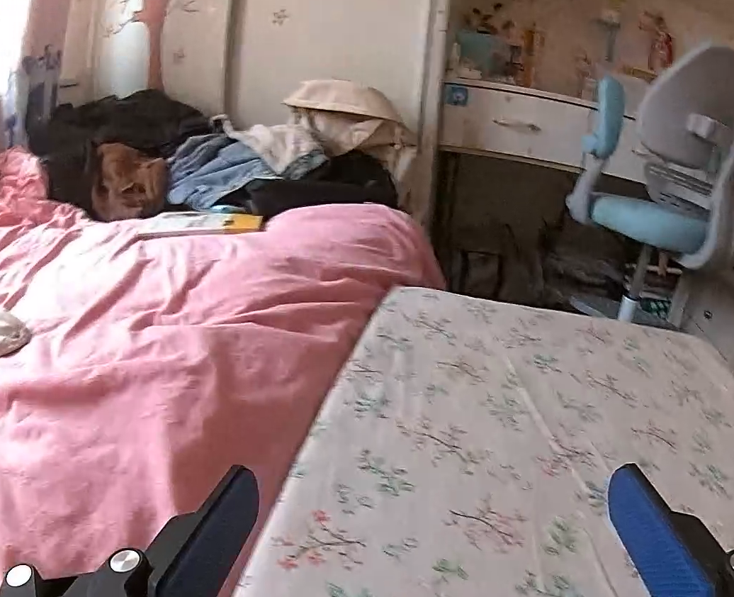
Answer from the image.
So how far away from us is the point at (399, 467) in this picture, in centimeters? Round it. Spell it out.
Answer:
thirty centimetres
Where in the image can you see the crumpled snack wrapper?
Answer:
not in this picture
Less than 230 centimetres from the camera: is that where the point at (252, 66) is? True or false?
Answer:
true
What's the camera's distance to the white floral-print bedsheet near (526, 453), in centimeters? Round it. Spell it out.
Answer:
thirty-two centimetres
